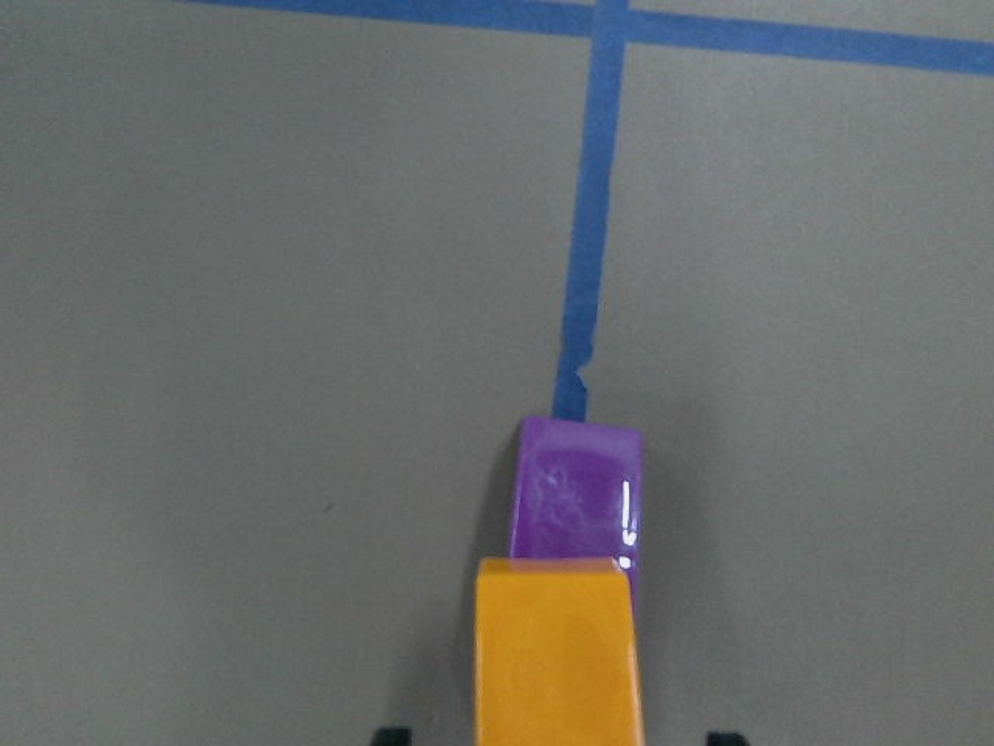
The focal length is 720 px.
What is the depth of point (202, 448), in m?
0.205
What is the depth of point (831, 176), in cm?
20.7
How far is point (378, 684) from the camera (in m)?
0.200
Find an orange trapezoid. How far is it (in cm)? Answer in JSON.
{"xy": [556, 653], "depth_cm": 14.7}
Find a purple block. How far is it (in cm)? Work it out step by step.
Position in the image: (576, 488)
Opposite edges: (515, 499), (640, 513)
Size in pixels = sqrt((640 - 515)^2 + (513 - 499)^2) = 126 px
Actual size: about 3.1 cm
Depth = focal length * actual size / size in pixels = 720 * 3.1 / 126 = 17.7 cm
